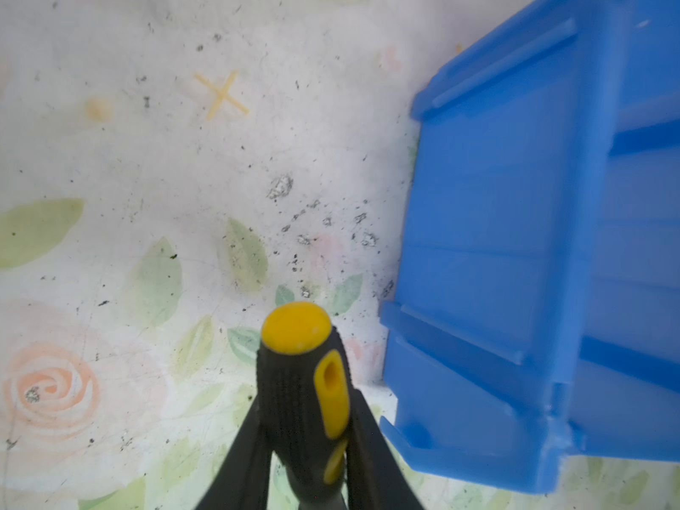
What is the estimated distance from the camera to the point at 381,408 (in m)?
0.211

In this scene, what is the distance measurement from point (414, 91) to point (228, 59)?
12.5 centimetres

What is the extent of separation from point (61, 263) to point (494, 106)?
22.8 centimetres

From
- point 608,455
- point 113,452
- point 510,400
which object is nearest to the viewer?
point 510,400

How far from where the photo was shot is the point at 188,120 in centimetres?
14.9

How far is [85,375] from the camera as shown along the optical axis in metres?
0.138

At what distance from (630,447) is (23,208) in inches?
14.40

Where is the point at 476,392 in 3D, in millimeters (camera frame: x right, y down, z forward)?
(59, 56, 134)

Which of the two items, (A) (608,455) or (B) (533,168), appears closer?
(B) (533,168)

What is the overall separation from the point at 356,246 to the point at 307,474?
5.57 inches

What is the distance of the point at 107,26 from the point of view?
131mm

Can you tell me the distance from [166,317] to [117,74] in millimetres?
123

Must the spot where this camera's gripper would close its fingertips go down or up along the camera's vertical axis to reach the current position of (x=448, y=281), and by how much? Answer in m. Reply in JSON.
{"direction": "up", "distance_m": 0.035}

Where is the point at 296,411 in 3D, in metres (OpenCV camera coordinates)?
(-0.010, 0.033, 0.065)

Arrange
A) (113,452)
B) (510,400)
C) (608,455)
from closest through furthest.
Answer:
(510,400) → (113,452) → (608,455)

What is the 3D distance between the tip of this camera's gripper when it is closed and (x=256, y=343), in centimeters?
8.8

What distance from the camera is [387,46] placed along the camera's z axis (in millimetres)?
194

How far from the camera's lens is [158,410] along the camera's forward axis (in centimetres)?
15.3

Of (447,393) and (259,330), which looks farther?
(259,330)

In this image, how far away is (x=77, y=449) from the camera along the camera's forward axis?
13.9 cm

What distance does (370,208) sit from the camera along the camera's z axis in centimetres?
19.7

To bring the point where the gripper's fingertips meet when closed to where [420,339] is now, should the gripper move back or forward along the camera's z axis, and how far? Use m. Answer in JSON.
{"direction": "forward", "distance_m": 0.069}

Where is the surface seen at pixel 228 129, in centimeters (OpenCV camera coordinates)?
(-6.5, -6.8, 15.7)

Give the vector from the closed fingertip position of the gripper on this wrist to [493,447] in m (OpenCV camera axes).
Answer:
(0.075, 0.028, 0.036)

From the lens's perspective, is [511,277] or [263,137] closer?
[511,277]

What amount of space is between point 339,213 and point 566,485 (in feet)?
1.123

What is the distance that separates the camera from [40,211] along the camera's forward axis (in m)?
0.126
